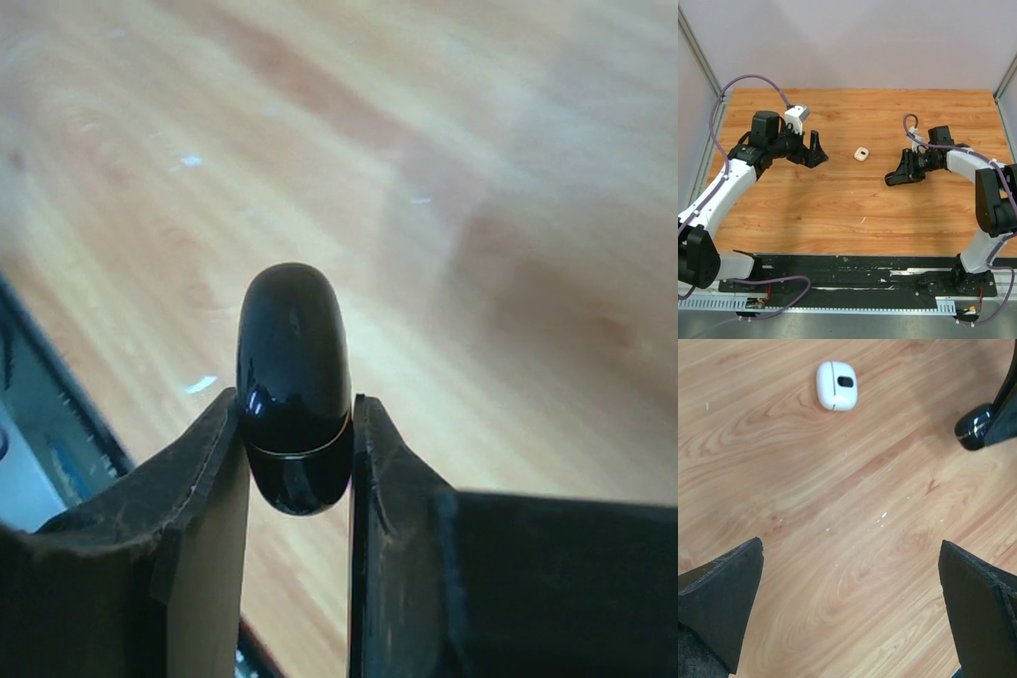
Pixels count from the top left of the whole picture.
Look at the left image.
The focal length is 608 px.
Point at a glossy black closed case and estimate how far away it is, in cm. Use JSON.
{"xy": [292, 353], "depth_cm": 11.6}
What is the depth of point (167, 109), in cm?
25.0
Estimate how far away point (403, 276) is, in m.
0.185
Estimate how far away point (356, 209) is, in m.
0.191
